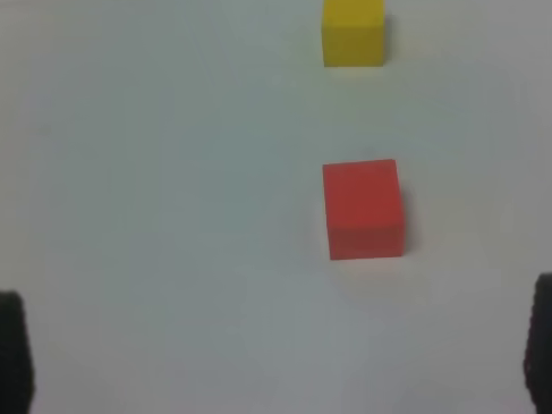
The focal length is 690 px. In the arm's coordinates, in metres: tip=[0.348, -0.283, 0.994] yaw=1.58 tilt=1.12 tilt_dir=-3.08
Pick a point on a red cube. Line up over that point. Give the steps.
Red cube: at (363, 208)
Spot straight below the gripper: below the image
Error right in the image: about 0.046 m
Error up in the image: about 0.157 m
Image right, in the arm's axes = (cos(yaw), sin(yaw)) = (cos(1.58), sin(1.58)) = (-0.009, 1.000)
Image up, in the arm's axes = (-sin(yaw), cos(yaw)) = (-1.000, -0.009)
Move = error right * image right + error up * image up = 0.046 * (-0.009, 1.000) + 0.157 * (-1.000, -0.009) = (-0.157, 0.045) m
New position = tip + move = (0.348, -0.283) + (-0.157, 0.045) = (0.191, -0.238) m
Distance to move = sqrt((-0.157)^2 + 0.045^2) = 0.163 m
Lined up before the move (within 0.02 m)? 0.163 >= 0.02, so no
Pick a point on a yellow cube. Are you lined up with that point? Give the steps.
Yellow cube: at (355, 23)
Spot straight below the gripper: below the image
Error right in the image: about 0.058 m
Error up in the image: about 0.292 m
Image right, in the arm's axes = (cos(yaw), sin(yaw)) = (cos(1.58), sin(1.58)) = (-0.009, 1.000)
Image up, in the arm's axes = (-sin(yaw), cos(yaw)) = (-1.000, -0.009)
Move = error right * image right + error up * image up = 0.058 * (-0.009, 1.000) + 0.292 * (-1.000, -0.009) = (-0.293, 0.055) m
New position = tip + move = (0.348, -0.283) + (-0.293, 0.055) = (0.055, -0.228) m
Distance to move = sqrt((-0.293)^2 + 0.055^2) = 0.298 m
Lined up (within 0.02 m)? 0.298 >= 0.02, so no
